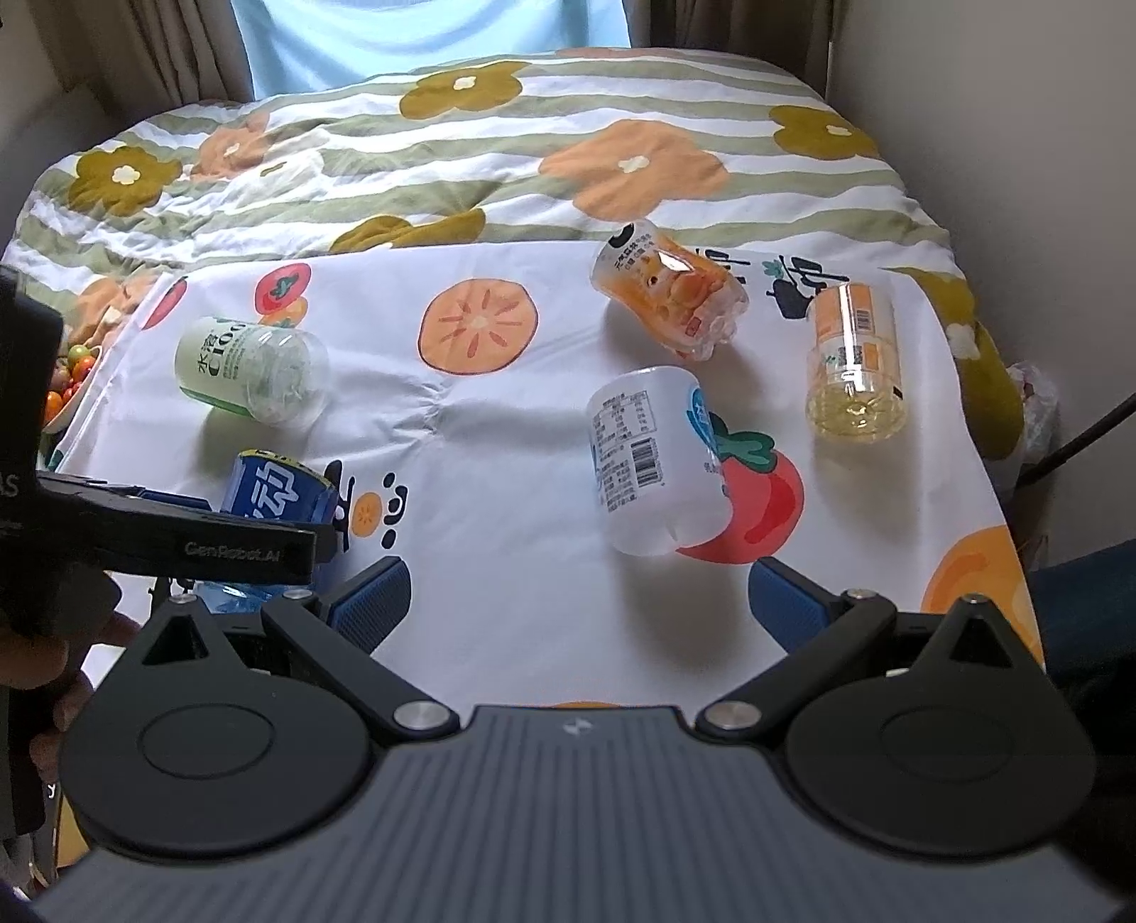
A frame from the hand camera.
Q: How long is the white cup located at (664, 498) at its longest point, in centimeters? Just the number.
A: 8.8
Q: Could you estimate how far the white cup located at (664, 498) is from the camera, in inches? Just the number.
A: 8.7
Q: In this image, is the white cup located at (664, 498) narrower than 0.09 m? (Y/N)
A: Y.
